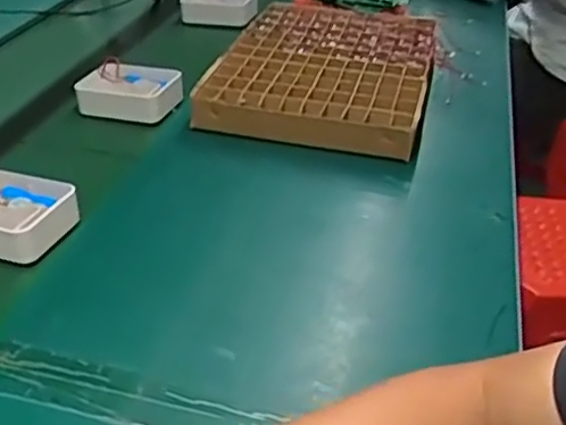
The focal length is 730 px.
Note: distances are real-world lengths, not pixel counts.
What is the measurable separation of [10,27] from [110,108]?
1.379ft

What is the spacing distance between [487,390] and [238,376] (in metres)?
0.312

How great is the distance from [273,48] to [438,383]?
690mm

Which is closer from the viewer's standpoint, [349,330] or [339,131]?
[349,330]

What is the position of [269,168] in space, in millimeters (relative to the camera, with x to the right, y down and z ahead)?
(-15, -51, 857)

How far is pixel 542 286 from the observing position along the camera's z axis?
3.605 feet

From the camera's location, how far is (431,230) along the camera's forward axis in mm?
771

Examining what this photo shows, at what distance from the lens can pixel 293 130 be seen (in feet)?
2.920

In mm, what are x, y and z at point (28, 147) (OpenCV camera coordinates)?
(-323, -83, 919)

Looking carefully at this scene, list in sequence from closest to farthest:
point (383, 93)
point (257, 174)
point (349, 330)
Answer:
point (349, 330) → point (257, 174) → point (383, 93)

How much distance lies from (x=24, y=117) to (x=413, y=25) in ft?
1.972

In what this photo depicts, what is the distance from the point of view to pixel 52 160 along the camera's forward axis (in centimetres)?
91.3

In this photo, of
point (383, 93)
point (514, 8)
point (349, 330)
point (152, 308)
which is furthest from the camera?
point (514, 8)

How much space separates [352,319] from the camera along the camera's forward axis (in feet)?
2.168

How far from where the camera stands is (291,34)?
111.8cm

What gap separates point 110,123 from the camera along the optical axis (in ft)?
3.190

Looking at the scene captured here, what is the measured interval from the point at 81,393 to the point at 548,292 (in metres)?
0.763

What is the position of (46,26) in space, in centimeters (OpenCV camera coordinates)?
(-43.3, -34.0, 132.3)

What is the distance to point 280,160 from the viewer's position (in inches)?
35.09

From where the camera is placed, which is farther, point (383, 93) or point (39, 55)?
point (39, 55)

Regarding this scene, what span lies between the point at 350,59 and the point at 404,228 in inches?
13.90

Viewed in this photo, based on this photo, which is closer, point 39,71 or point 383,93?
point 383,93

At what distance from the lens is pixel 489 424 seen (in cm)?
43.4
